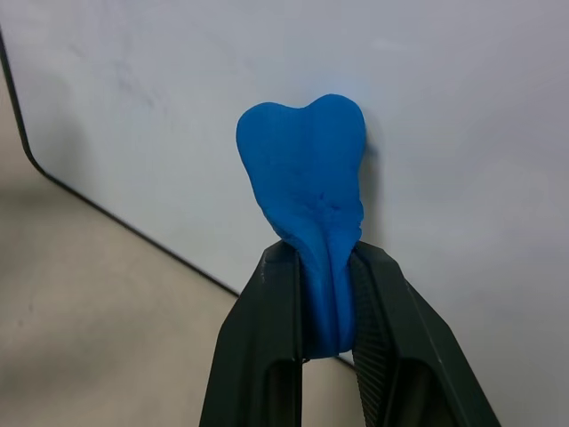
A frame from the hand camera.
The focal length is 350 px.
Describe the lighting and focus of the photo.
Dim lighting, slightly soft focus
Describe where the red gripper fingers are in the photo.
The gripper fingers are black, not red, and they come up from the bottom of the photo.
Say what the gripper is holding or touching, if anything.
The gripper is pinching a soft-looking blue lump that resembles putty or modelling clay.
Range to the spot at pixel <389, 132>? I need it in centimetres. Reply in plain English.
10.4 centimetres.
